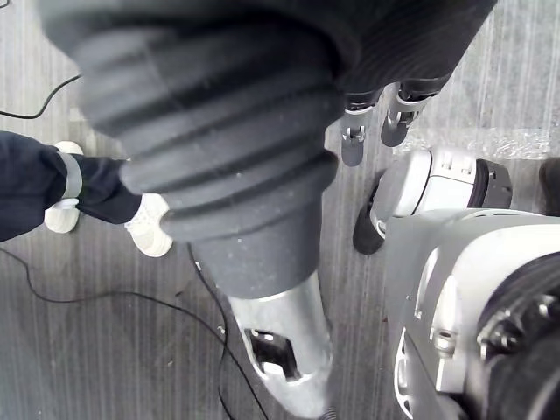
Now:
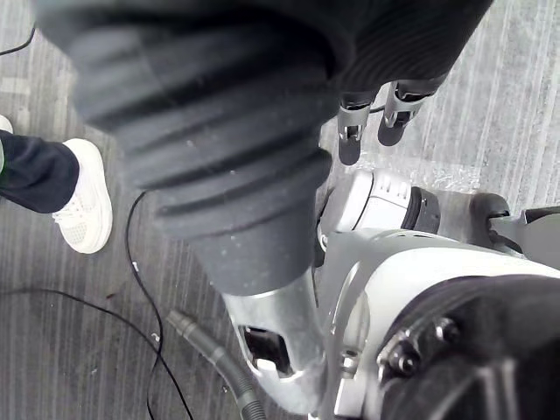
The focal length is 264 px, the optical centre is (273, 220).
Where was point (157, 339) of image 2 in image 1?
[222, 331]
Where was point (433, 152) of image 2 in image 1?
[491, 119]
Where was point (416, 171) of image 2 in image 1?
[473, 142]
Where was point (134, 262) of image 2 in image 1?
[196, 262]
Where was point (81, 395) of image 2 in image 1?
[161, 385]
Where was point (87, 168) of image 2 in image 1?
hidden
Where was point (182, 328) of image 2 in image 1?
hidden
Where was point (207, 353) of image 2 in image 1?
hidden
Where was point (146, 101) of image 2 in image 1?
on the gripper
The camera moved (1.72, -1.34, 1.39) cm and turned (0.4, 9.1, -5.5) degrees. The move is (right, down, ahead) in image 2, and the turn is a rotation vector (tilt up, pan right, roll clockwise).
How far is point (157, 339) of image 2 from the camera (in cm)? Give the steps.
Same point in image 1: (222, 331)
Lens distortion: small
Without the rotation = (222, 331) rotated by (-0.4, -9.1, 5.5) degrees = (165, 331)
Shift in x = 165 - 157 = 8 px, too small to triangulate
Depth by eye ~ 70.2 cm
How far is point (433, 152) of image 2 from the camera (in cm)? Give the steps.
Same point in image 1: (491, 119)
Lens distortion: small
Without the rotation = (491, 119) rotated by (-0.4, -9.1, 5.5) degrees = (435, 149)
Shift in y = 149 - 152 = -3 px, too small to triangulate
Depth by eye ~ 61.1 cm
